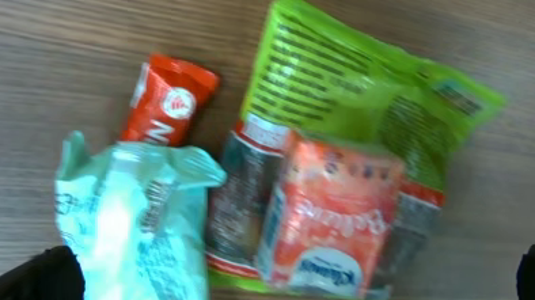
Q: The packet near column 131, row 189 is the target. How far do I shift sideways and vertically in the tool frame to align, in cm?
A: 6.9 cm left and 3.4 cm down
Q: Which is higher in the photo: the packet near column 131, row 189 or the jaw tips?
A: the packet near column 131, row 189
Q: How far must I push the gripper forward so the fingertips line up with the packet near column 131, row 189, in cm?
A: 7.7 cm
